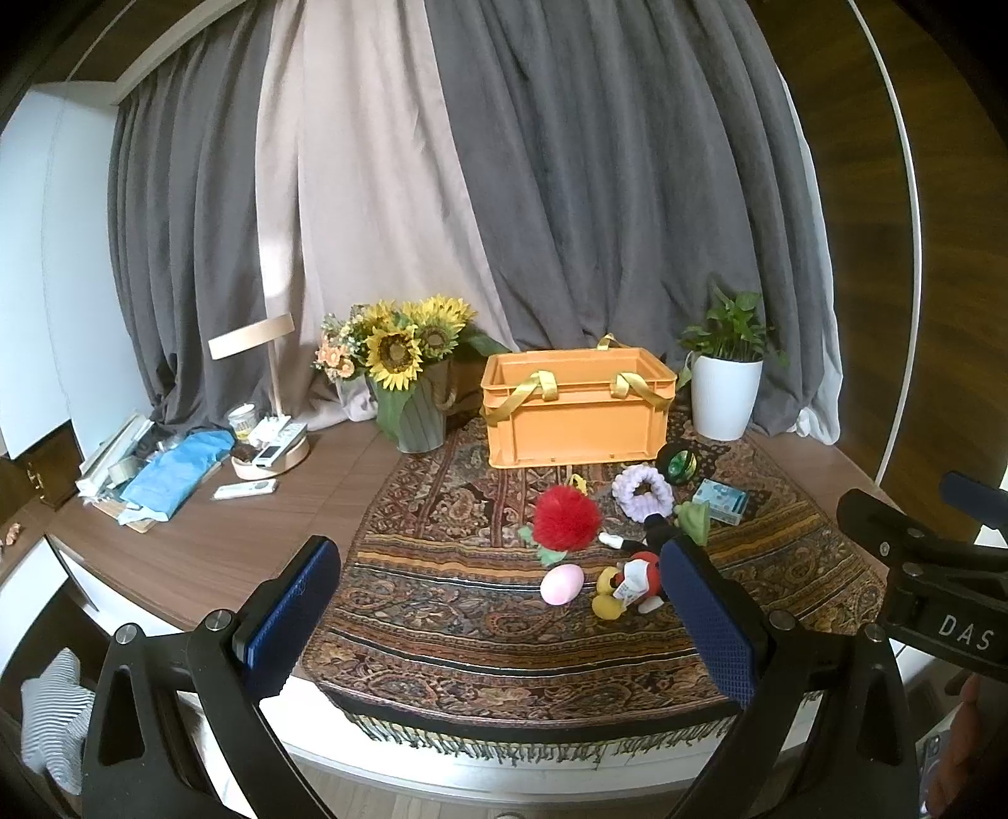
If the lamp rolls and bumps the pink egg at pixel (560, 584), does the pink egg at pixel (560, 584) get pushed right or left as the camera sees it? right
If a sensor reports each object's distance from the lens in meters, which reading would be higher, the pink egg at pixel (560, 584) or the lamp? the lamp
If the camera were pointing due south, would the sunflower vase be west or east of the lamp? west
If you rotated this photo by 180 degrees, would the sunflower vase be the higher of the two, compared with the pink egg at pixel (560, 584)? no
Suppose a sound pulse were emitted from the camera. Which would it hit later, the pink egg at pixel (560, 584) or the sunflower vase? the sunflower vase
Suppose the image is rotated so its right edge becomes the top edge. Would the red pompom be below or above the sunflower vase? above
